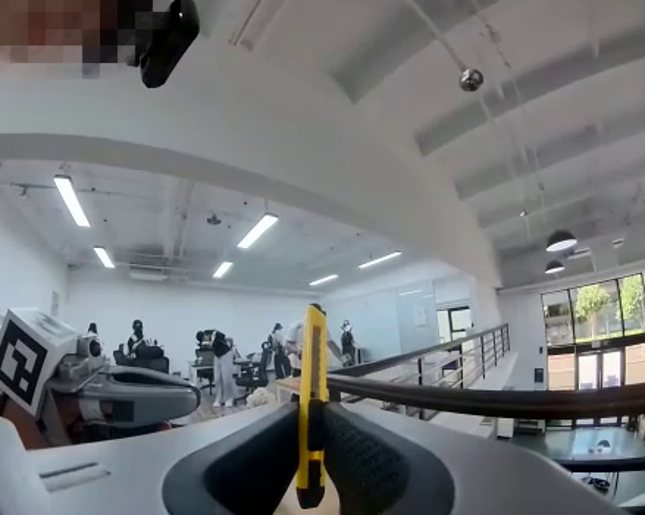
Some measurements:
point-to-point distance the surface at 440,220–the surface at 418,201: 65 cm
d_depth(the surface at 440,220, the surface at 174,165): 192 cm
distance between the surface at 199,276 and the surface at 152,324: 182 cm
